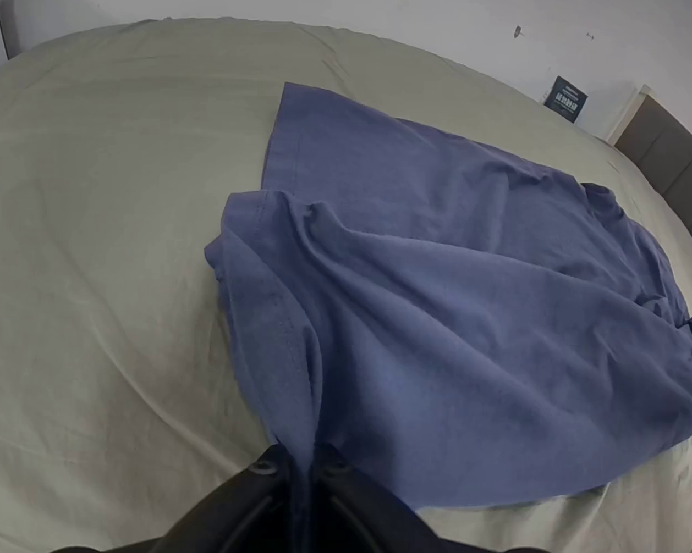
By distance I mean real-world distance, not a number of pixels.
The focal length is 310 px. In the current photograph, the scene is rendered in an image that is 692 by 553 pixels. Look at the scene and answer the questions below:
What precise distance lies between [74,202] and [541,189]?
0.432 metres

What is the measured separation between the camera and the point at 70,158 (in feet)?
0.563

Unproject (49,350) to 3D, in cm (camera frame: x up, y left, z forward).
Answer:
(-3.2, 14.1, 10.0)

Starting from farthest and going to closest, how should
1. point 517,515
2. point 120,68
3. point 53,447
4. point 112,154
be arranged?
point 120,68 → point 112,154 → point 517,515 → point 53,447

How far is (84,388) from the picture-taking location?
0.322 ft

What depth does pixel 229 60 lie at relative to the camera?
1.095 ft

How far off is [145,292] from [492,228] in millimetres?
246

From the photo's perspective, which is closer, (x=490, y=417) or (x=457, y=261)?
(x=490, y=417)

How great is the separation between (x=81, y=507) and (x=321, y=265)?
166 millimetres

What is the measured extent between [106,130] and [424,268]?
0.279m

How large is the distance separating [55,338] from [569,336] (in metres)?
0.331

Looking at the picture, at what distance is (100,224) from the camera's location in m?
0.147

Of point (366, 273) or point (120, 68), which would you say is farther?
point (120, 68)

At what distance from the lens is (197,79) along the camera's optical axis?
27.8cm

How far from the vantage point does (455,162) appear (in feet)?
0.900

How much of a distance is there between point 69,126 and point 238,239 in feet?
0.785

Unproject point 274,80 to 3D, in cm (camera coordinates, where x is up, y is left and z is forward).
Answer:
(22.3, 7.2, 30.5)

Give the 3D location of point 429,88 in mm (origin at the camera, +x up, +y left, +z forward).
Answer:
(291, -136, 424)

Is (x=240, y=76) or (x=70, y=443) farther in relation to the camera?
(x=240, y=76)

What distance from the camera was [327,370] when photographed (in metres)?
0.140

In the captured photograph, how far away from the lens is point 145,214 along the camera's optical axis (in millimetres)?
158

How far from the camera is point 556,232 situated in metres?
0.274

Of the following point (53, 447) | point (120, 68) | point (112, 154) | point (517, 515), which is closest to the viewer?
point (53, 447)
